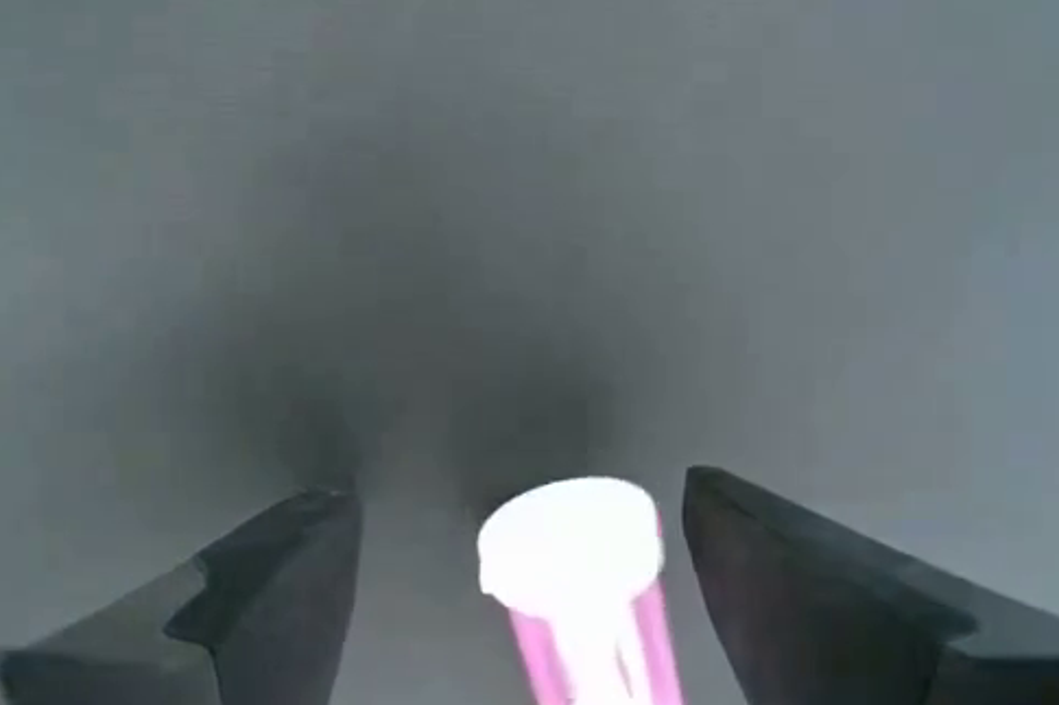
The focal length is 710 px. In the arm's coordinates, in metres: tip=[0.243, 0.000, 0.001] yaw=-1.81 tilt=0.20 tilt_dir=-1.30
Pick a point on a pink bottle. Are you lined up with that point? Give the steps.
Pink bottle: at (570, 555)
Where the gripper would land: (518, 501)
Error right in the image ≈ 0.005 m
Error up in the image ≈ -0.005 m
Image right, in the arm's axes = (cos(yaw), sin(yaw)) = (cos(-1.81), sin(-1.81)) = (-0.237, -0.972)
Image up, in the arm's axes = (-sin(yaw), cos(yaw)) = (0.972, -0.237)
Move = error right · image right + error up · image up = 0.005 · (-0.237, -0.972) + (-0.005) · (0.972, -0.237) = (-0.006, -0.004) m
Goal = tip + move = (0.243, 0.000) + (-0.006, -0.004) = (0.237, -0.004) m
Length of the move = √((-0.006)² + (-0.004)²) = 0.007 m
Lined up (within 0.02 m)? 0.007 < 0.02, so yes
